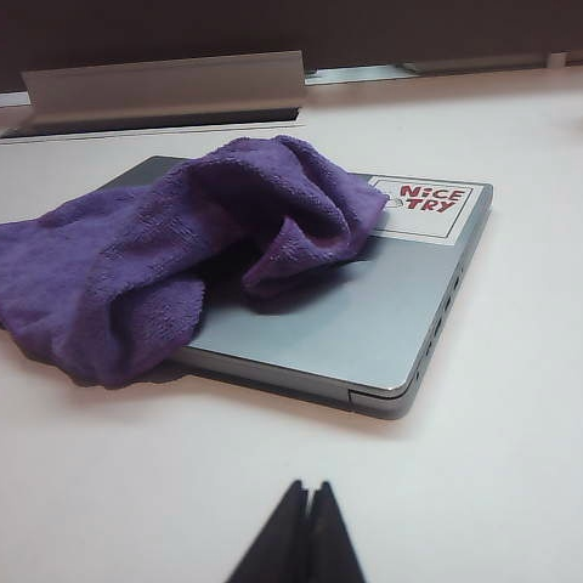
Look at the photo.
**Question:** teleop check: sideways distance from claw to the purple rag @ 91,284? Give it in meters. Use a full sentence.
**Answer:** The lateral shift required before the jaws line up with the purple rag @ 91,284 is 0.130 meters to the left.

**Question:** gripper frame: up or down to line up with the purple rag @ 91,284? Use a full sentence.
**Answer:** To aim directly at the purple rag @ 91,284, the end effector must shift, in its own frame, down.

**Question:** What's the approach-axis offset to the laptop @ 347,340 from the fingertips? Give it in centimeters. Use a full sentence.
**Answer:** Counting only the direction the gripper points, the laptop @ 347,340 is ahead of the jaw tips by 16.9 centimeters.

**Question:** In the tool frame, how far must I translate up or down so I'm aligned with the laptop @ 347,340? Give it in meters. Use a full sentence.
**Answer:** For the arm to point straight at the laptop @ 347,340, its up/down shift in the tool frame is 0.091 meters down.

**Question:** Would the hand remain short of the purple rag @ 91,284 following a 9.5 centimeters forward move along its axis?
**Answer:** Yes.

